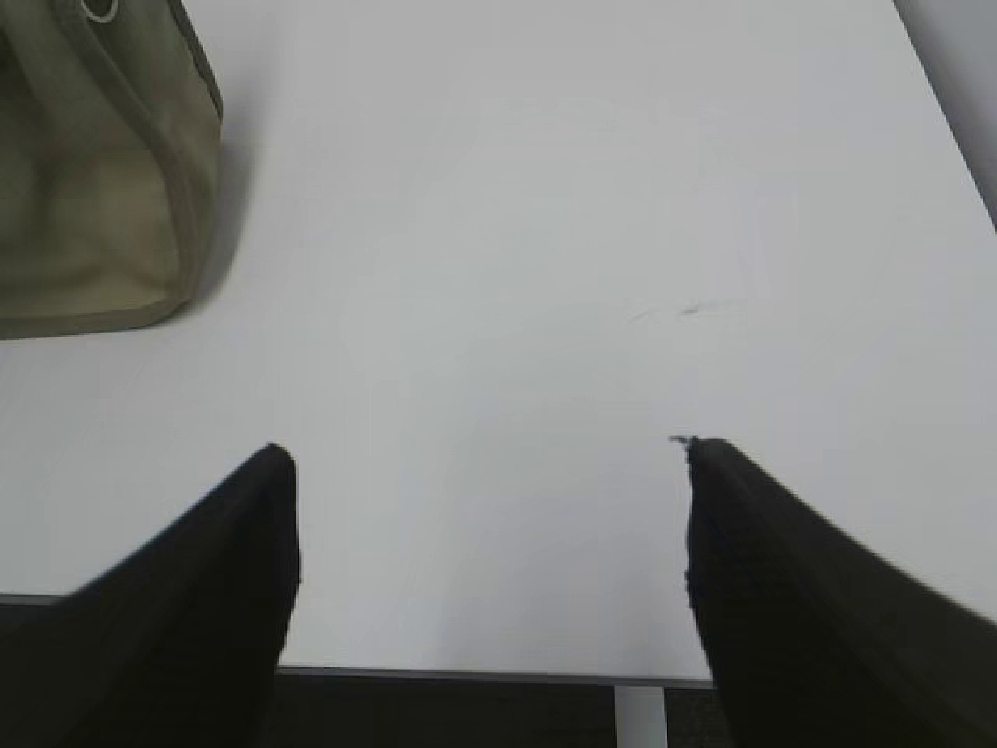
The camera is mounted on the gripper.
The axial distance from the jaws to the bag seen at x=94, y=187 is 10 in.
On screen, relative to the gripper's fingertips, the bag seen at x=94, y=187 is higher.
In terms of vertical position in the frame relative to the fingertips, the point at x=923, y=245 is further up.
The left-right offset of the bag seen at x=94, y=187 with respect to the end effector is 7 in left.
